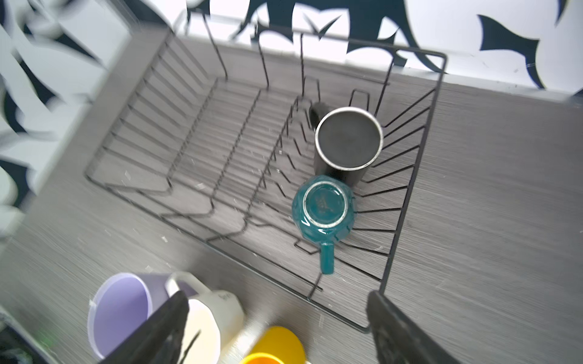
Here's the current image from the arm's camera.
(1) To line up with the gripper, should the black mug at column 349, row 132 travel right or left across the picture?
Solution: Left.
(2) In terms of the image's left and right, which way does the dish rack at column 205, row 152 go to reach the black mug at column 349, row 132?
Solution: Right.
(3) Do the gripper's fingertips sit more than 10 cm away from the yellow mug at column 278, row 348, measured in a straight line?
Solution: Yes.
(4) In the image, to move the yellow mug at column 278, row 348 to the dish rack at column 205, row 152, is the direction down or up?
Solution: Up.
